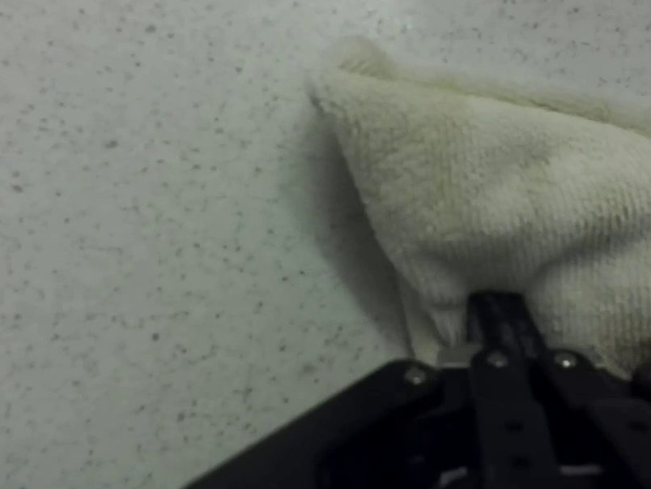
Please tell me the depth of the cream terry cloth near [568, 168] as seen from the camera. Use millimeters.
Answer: around 143 millimeters
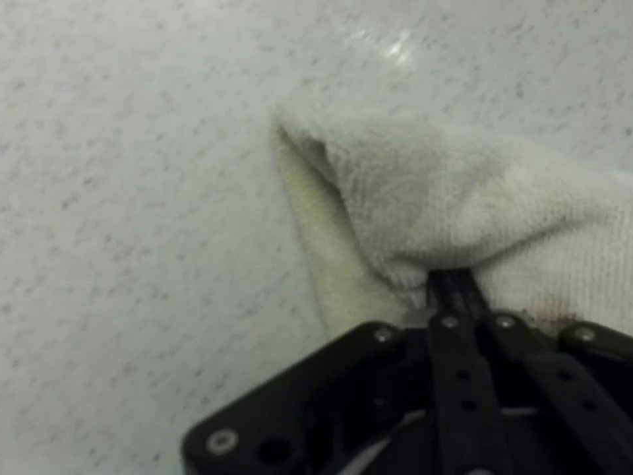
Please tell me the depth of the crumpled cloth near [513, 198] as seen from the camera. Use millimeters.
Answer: around 140 millimeters
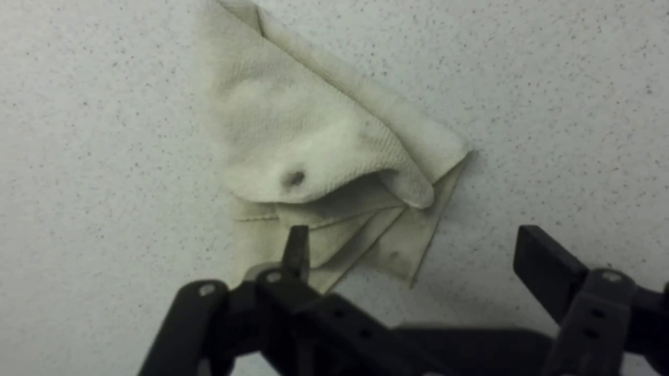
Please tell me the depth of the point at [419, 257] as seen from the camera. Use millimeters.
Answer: around 250 millimeters
